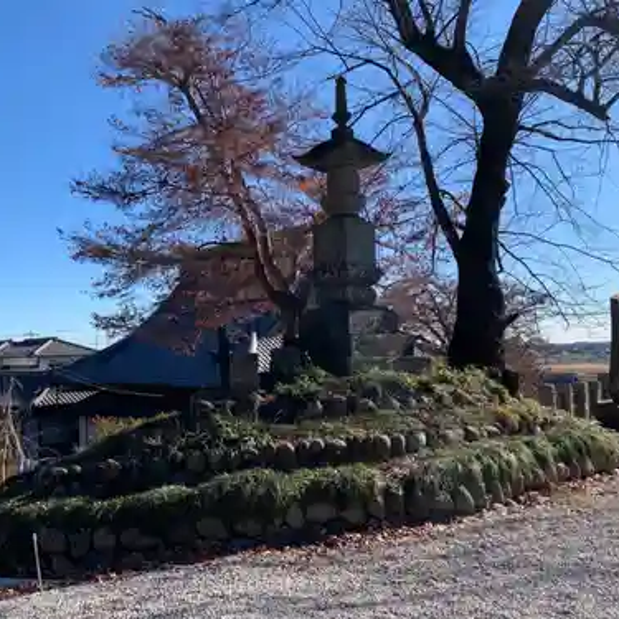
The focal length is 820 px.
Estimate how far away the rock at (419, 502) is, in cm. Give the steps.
Opposite edges: (416, 484), (416, 521)
Real size: about 29.9 cm
Size in pixels = 521 - 484 = 37 px
Distance = focal length * real size / size in pixels = 820 * 29.9 / 37 = 662.6 cm
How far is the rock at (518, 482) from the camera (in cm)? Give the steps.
Opposite edges: (518, 471), (517, 496)
Real size: about 22.3 cm
Size in pixels = sqrt((518 - 517)^2 + (496 - 471)^2) = 25 px
Distance = focal length * real size / size in pixels = 820 * 22.3 / 25 = 731.4 cm
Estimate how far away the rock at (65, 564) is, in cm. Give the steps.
Opposite edges: (50, 566), (76, 567)
Real size: about 20.3 cm
Size in pixels = sqrt((76 - 50)^2 + (567 - 566)^2) = 26 px
Distance = focal length * real size / size in pixels = 820 * 20.3 / 26 = 640.2 cm
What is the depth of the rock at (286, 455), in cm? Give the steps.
Opposite edges: (286, 441), (286, 469)
Real size: about 24.4 cm
Size in pixels = 469 - 441 = 28 px
Distance = focal length * real size / size in pixels = 820 * 24.4 / 28 = 714.6 cm
